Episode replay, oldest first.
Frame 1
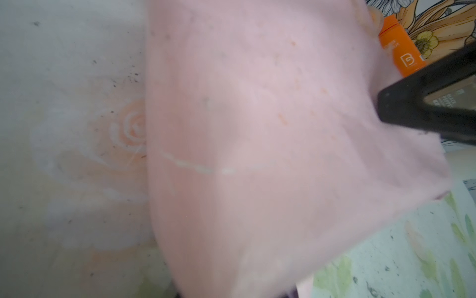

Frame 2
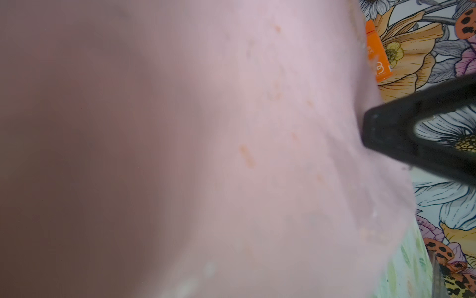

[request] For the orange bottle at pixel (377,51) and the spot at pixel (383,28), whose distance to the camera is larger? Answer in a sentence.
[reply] That's the spot at pixel (383,28).
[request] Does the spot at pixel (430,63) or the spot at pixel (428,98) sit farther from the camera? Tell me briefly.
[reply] Looks like the spot at pixel (430,63).
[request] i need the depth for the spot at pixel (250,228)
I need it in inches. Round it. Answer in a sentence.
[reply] Its depth is about 4 inches.
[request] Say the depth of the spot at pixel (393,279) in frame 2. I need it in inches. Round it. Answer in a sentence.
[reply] It's 10 inches away.
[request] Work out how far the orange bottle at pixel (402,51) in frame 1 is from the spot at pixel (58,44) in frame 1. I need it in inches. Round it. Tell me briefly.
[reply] About 19 inches, straight-line.
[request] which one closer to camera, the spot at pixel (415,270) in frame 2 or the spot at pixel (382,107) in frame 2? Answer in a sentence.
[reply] The spot at pixel (382,107) in frame 2 is closest.
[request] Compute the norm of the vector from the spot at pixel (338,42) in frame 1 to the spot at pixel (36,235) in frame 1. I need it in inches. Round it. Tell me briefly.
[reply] About 6 inches.
